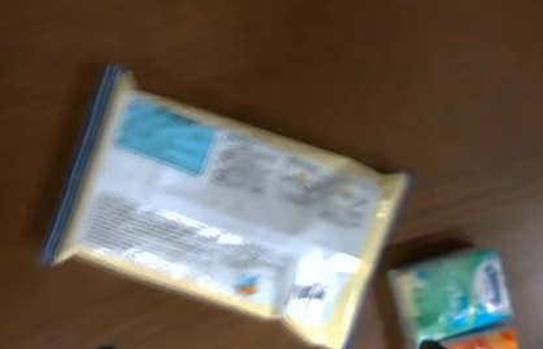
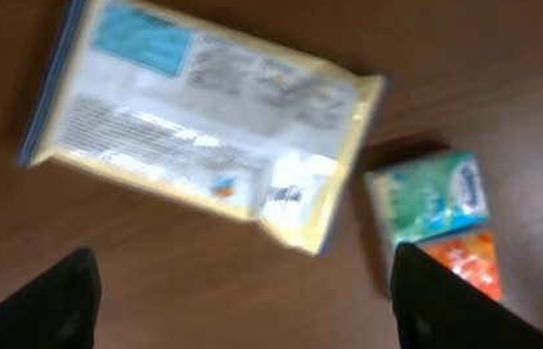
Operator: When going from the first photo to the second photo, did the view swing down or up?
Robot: Down
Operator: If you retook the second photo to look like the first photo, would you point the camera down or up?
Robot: Up
